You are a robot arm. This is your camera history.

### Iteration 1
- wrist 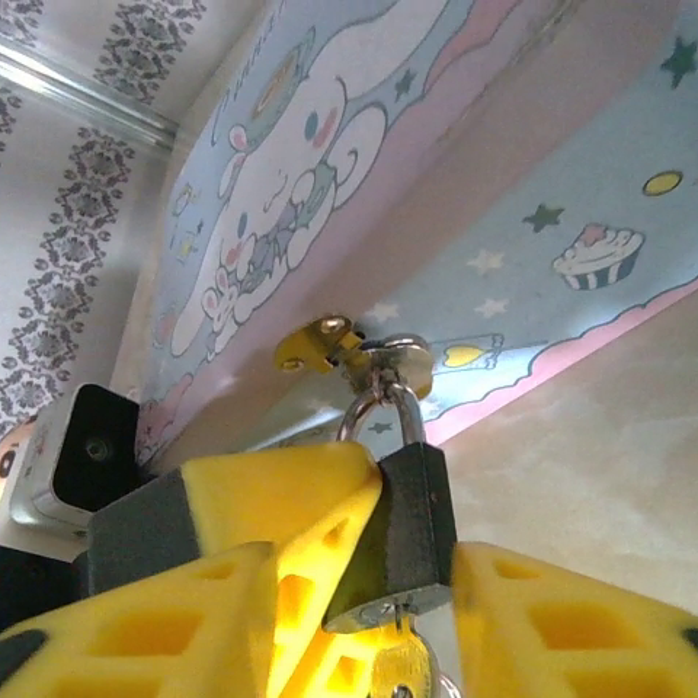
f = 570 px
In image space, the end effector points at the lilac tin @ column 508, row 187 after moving up.
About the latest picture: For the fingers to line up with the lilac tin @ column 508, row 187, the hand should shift 2.3 centimeters right.

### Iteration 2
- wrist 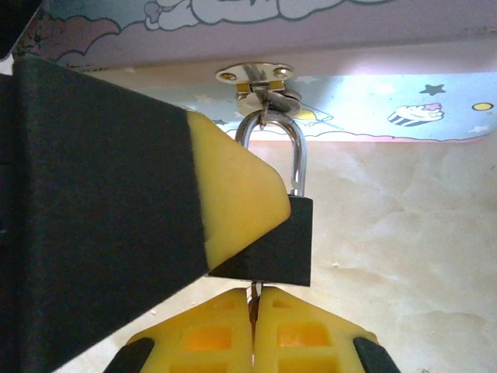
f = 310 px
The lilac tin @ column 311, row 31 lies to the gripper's right.
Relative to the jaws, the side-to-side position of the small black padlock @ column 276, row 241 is 0.7 centimeters right.
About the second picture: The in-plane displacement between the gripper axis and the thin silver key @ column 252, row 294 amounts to 0.1 centimeters right and 0.8 centimeters up.
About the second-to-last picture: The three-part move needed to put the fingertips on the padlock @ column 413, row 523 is 0.9 centimeters right, 0.0 centimeters up and 1.1 centimeters forward.

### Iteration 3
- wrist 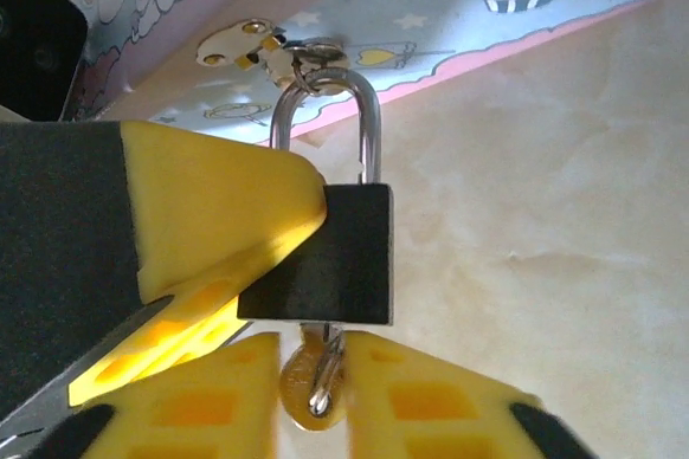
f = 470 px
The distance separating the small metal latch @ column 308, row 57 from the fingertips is 6.7 centimeters.
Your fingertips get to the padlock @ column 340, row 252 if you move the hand 0.5 centimeters right, 2.0 centimeters up and 0.7 centimeters forward.
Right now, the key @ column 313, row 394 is 0.7 centimeters from the gripper tips.

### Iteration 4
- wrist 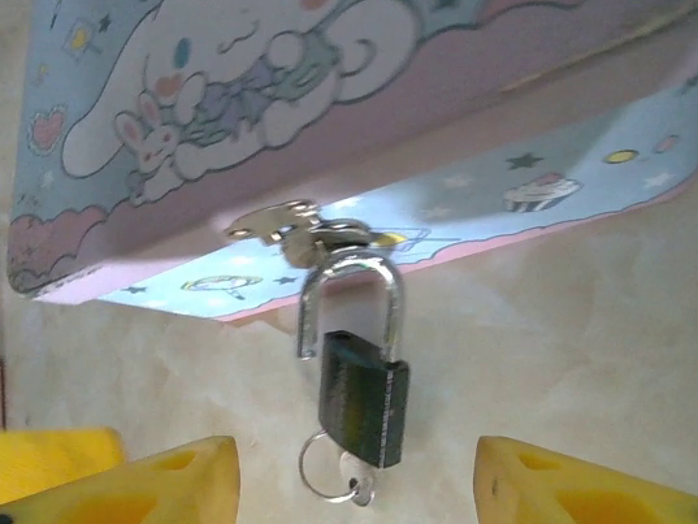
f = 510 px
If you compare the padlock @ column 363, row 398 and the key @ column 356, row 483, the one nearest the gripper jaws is the padlock.

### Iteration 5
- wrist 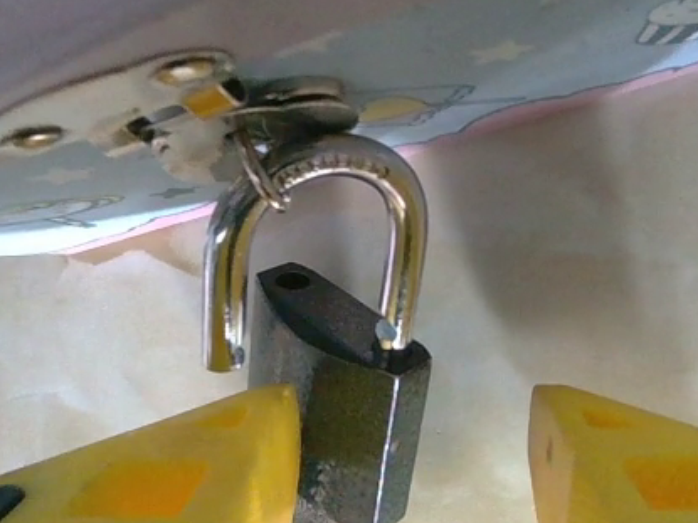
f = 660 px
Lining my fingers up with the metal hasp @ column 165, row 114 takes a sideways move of 2.2 centimeters left.
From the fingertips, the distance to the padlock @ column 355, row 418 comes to 1.0 centimeters.
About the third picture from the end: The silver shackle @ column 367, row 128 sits 5.0 centimeters from the gripper's fingertips.
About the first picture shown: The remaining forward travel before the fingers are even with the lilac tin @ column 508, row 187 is 2.7 centimeters.
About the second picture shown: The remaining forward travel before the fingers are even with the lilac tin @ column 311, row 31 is 1.6 centimeters.
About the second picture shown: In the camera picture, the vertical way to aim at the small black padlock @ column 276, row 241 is up.
